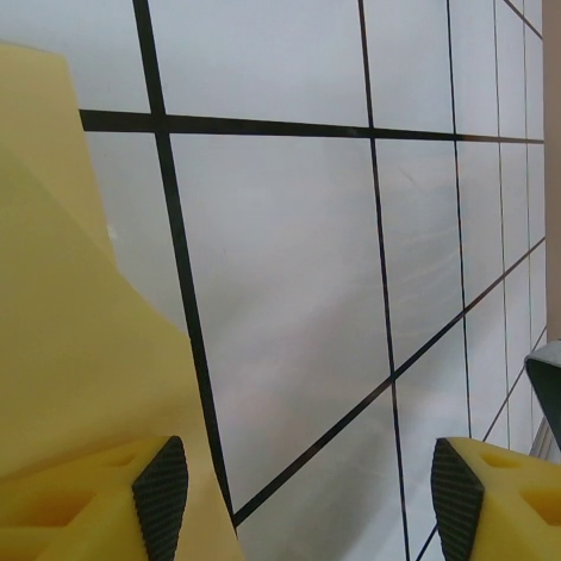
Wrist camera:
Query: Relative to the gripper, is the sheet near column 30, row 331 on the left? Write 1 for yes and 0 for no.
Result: 1
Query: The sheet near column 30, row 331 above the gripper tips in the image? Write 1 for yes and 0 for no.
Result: 1
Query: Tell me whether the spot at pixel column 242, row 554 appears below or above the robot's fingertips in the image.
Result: below
